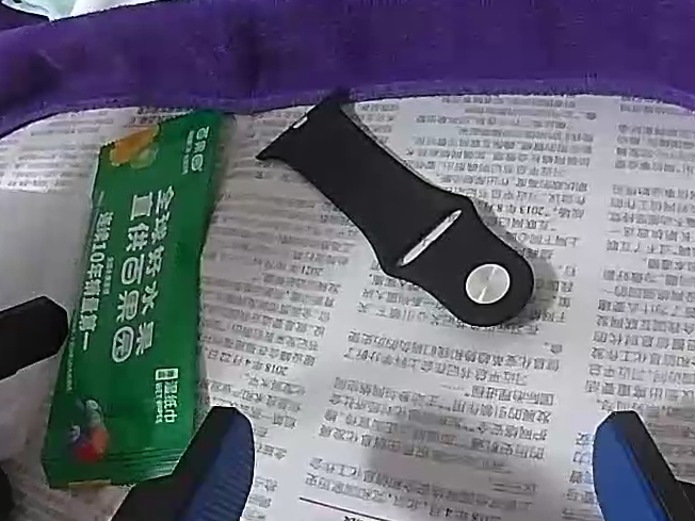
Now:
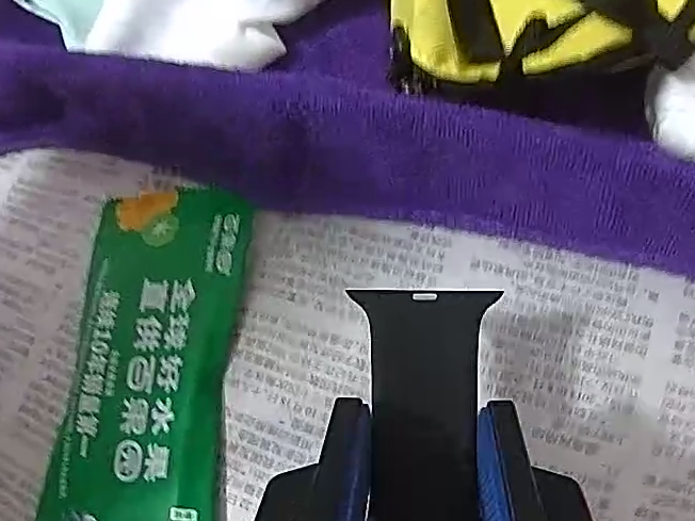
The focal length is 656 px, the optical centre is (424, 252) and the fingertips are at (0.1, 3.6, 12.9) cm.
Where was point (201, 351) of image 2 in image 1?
[180, 236]
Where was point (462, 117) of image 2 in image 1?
out of view
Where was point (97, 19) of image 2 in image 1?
out of view
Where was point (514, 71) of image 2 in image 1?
out of view
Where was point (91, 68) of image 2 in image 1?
[73, 30]
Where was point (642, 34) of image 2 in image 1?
out of view
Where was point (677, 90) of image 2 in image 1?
out of view
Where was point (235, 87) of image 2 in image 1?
[193, 10]
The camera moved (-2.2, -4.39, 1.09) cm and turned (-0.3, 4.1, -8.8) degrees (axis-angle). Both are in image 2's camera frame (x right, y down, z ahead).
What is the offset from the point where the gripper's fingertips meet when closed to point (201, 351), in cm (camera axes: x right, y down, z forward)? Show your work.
Match in image 1: (180, 236)
Lens distortion: small
Corrected for the turn = (180, 236) rotated by (0.3, -4.1, 8.8) degrees = (131, 190)
Shift in y = 190 - 351 = -161 px
Pixels from centre = 190 - 252 = -62 px
Depth = (focal length · move down - pixels from centre · move ahead) / shift = (656 · (-4.39) - (-62) · 1.09) / (-161) = (-2879.84 - (-67.58)) / (-161) = -2812.26 / (-161) = 17.5 cm
Right of the camera ≈ -6.3 cm
Down from the camera ≈ 2.8 cm
Offset = (right, down, depth) - fingertips = (-6.3, 2.8, 17.5) - (0.1, 3.6, 12.9) = (-6.4, -0.8, 4.6) cm
If I closed now, would that point be between the fingertips? no
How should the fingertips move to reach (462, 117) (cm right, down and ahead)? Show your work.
Match in image 1: out of view, so can't triangulate
Estimated depth ≈ 15.6 cm
Right of the camera = (x - centre x) · depth / focal length = (462 - 424) · 15.6 / 656 = 0.9 cm
Down from the camera = (y - centre y) · depth / focal length = (117 - 252) · 15.6 / 656 = -3.2 cm
Offset = (right, down, depth) - fingertips = (0.9, -3.2, 15.6) - (0.1, 3.6, 12.9) = (0.8, -6.8, 2.7) cm
If I closed now, would that point be between the fingertips? no
